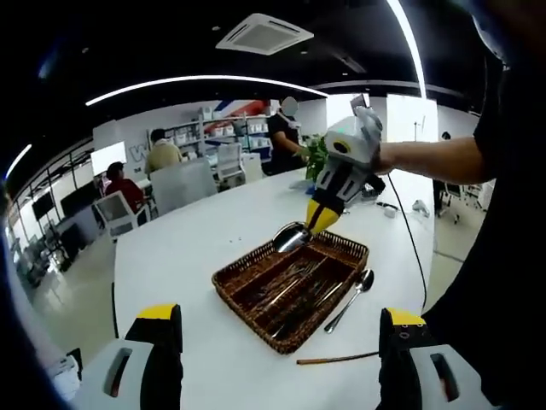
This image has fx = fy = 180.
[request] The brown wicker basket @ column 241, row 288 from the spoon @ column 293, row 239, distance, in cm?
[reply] Approx. 20.3 cm.
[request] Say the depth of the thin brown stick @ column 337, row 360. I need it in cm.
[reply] Approx. 24.5 cm.
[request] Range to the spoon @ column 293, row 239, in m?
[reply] Approx. 0.258 m.
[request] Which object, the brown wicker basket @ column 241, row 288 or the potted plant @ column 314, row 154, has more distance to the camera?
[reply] The potted plant.
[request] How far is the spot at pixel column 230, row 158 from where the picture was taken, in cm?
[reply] Approx. 273.0 cm.
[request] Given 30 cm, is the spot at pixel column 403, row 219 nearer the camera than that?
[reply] No.
